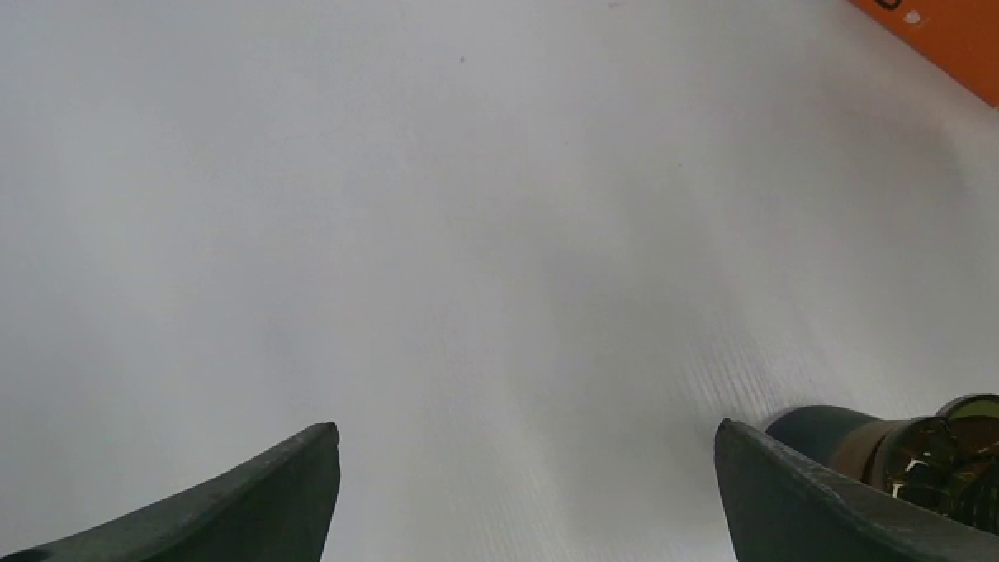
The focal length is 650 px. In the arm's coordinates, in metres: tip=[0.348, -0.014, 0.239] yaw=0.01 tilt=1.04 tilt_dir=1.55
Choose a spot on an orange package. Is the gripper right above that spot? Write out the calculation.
Orange package: at (978, 15)
Where the gripper would land: (509, 450)
Error right in the picture ≈ 0.280 m
Error up in the picture ≈ 0.254 m
Picture right, in the arm's axes = (cos(yaw), sin(yaw)) = (cos(0.01), sin(0.01)) = (1.000, 0.010)
Picture up, in the arm's axes = (-sin(yaw), cos(yaw)) = (-0.010, 1.000)
Move = error right · picture right + error up · picture up = 0.280 · (1.000, 0.010) + 0.254 · (-0.010, 1.000) = (0.277, 0.257) m
Goal = tip + move = (0.348, -0.014) + (0.277, 0.257) = (0.625, 0.243) m
Distance to move = √(0.277² + 0.257²) = 0.378 m
Lined up (within 0.02 m)? 0.378 ≥ 0.02, so no
